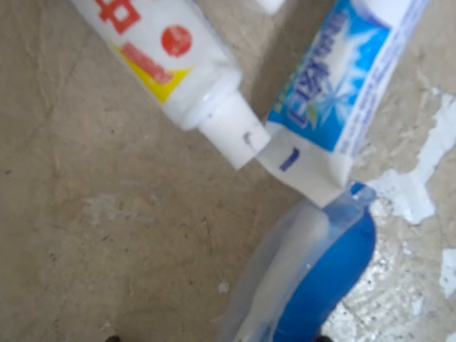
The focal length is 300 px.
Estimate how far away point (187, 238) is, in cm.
8.9
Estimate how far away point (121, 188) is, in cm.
8.5
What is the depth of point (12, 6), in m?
0.07
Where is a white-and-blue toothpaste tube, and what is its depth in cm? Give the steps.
Location: (326, 103)
Edge pixels: (327, 17), (399, 58)
Size in the image = √((399 − 327)² + (58 − 17)²) = 83 px
Physical size ≈ 1.7 cm
Distance = focal length × physical size / size in the image = 300 × 1.7 / 83 = 6.1 cm
